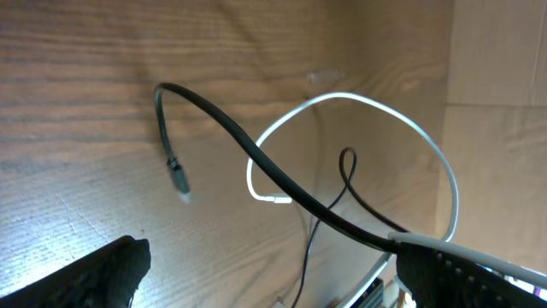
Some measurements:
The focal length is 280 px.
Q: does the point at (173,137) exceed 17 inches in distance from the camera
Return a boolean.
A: false
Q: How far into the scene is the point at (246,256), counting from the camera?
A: 13.5 inches
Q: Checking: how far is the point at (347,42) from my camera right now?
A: 16.1 inches
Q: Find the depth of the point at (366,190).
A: 20.4 inches
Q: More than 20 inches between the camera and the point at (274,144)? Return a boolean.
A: false
